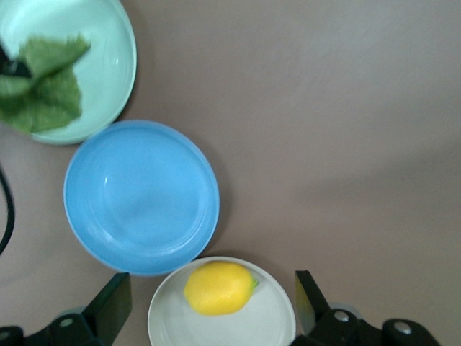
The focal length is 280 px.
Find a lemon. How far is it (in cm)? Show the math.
Position in the image: (219, 287)
Opposite edges: (184, 288), (254, 288)
Apparent span = 254 - 184 = 70 px
Actual span ≈ 8.9 cm
Depth = focal length · actual span / apparent span = 280 · 8.9 / 70 = 35.6 cm
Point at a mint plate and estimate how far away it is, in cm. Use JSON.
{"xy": [107, 65], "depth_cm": 35.4}
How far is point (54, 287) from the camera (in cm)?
42.1
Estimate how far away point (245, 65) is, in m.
0.334
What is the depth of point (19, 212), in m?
0.402
